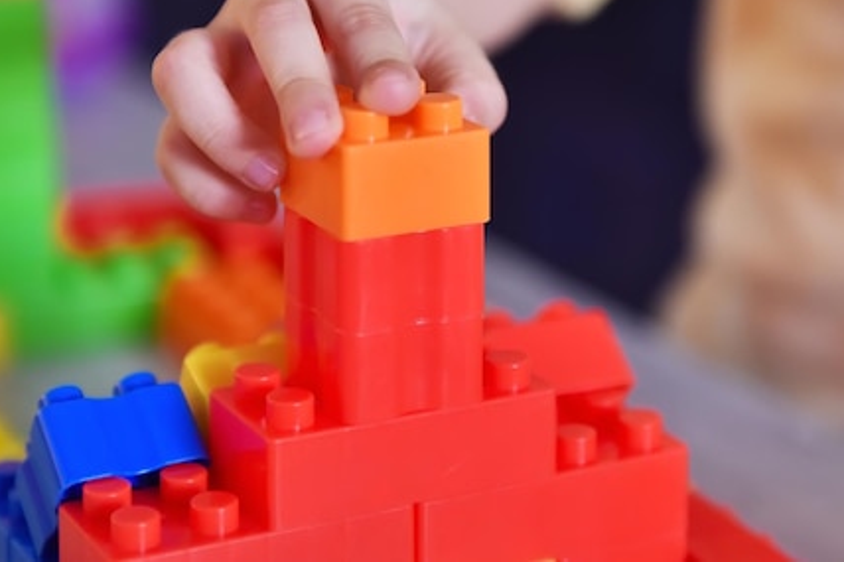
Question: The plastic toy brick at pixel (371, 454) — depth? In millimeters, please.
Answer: 552 mm.

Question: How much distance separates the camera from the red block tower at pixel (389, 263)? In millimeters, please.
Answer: 547 mm.

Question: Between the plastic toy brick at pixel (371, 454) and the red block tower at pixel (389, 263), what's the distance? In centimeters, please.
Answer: 3.9 cm.

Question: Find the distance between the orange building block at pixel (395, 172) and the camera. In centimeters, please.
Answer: 54.2 cm.

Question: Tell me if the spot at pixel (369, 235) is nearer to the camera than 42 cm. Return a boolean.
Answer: False

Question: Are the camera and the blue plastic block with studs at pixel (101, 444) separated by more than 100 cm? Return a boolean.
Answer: False

